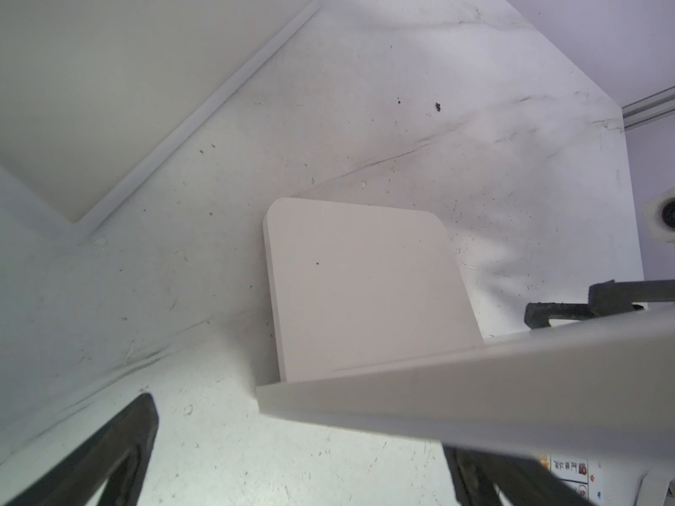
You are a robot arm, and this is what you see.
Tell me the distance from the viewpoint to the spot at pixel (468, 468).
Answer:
Roughly 88 millimeters.
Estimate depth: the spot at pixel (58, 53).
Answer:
Roughly 114 millimeters.
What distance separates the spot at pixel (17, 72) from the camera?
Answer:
Roughly 106 millimeters.
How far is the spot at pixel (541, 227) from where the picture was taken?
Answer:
Roughly 339 millimeters.
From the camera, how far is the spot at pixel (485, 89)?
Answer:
Roughly 315 millimeters.
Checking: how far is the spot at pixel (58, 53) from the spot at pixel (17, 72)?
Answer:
Roughly 19 millimeters.
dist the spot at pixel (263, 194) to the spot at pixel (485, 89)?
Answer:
Roughly 279 millimeters.
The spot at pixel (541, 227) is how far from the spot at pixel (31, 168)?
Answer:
Roughly 421 millimeters.
